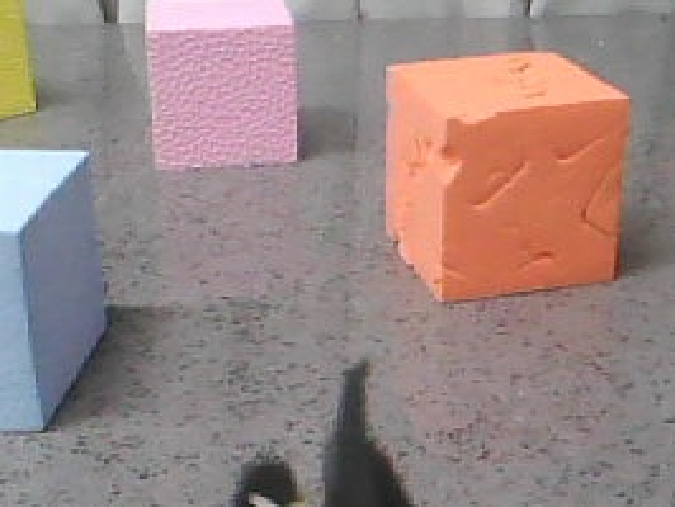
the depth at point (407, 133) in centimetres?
Approx. 40.7 cm

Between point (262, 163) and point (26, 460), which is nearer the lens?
Point (26, 460)

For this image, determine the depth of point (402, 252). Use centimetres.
Approx. 42.8 cm

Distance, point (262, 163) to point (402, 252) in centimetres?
Approx. 11.2 cm

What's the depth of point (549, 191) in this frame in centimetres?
Approx. 38.8 cm

